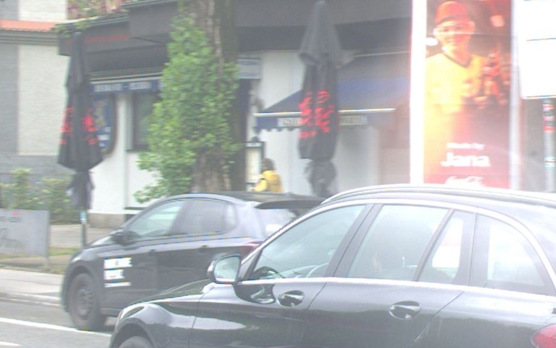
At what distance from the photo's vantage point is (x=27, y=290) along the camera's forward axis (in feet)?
87.7

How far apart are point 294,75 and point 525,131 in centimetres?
1354

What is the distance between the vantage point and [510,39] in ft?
79.0

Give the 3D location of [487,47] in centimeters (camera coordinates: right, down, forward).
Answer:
(250, -149, 2402)

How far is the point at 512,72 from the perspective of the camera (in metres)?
24.1

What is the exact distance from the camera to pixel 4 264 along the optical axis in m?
32.6

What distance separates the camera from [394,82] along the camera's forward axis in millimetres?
34422

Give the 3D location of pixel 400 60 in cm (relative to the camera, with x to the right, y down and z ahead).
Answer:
(217, -200, 3574)

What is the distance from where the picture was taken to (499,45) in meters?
24.0

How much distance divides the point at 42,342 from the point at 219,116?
33.9 ft

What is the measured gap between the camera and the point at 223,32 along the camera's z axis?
2913 cm

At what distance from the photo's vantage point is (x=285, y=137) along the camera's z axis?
37.5 metres

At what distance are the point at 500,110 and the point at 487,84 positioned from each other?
352 mm

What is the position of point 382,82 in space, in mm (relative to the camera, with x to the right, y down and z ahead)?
(1798, -1570, 34772)

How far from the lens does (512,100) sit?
948 inches
